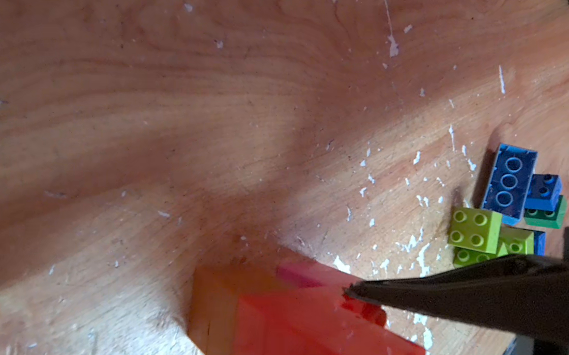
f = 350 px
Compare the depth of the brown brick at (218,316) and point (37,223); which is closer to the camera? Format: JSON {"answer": "point (37,223)"}
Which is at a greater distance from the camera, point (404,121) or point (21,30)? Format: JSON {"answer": "point (404,121)"}
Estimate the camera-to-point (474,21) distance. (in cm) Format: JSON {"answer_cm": 29.6}
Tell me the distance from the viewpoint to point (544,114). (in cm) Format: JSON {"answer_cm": 42.1}
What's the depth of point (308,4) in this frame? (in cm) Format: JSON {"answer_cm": 18.6}
